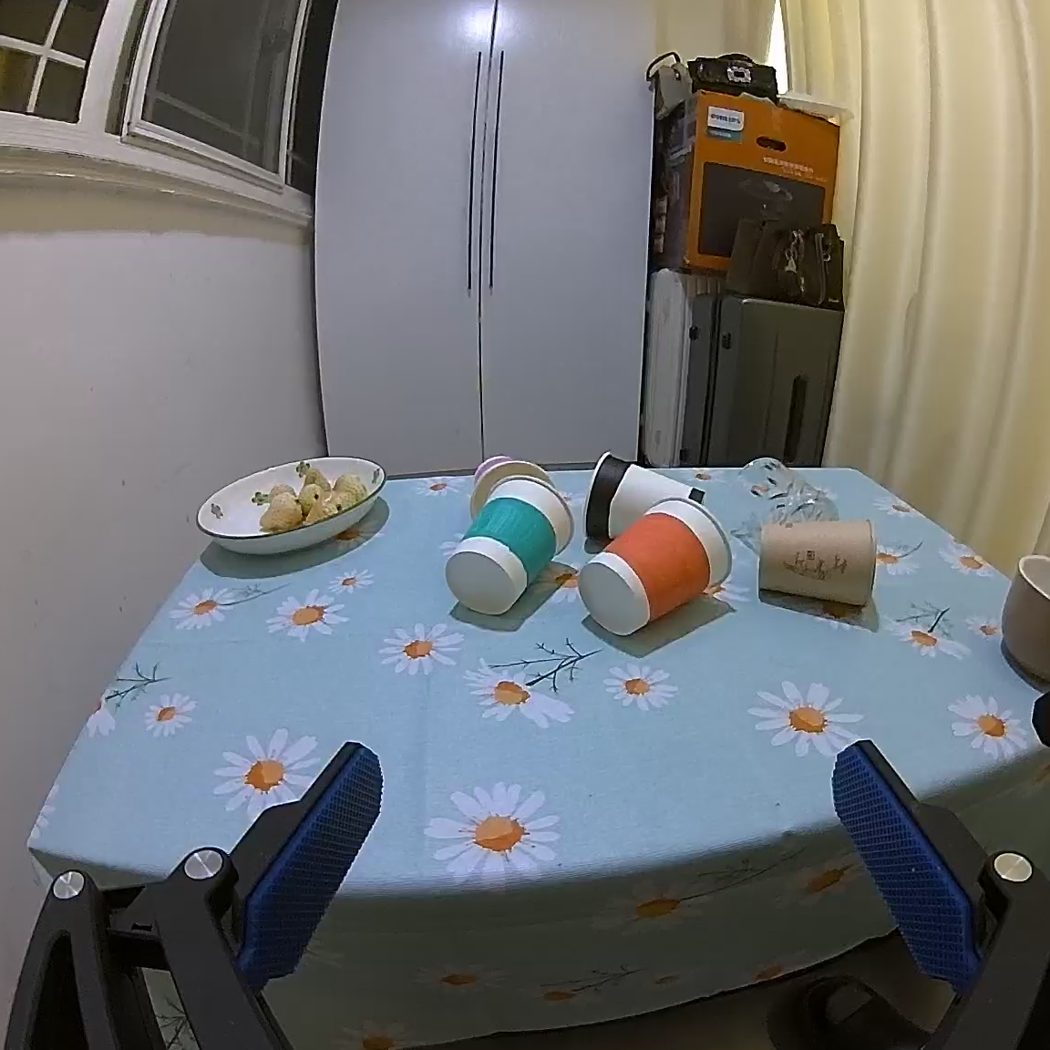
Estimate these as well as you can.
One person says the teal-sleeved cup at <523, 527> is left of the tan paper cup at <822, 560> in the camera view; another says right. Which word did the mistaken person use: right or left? Right.
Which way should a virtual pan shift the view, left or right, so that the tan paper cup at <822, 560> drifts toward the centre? Right.
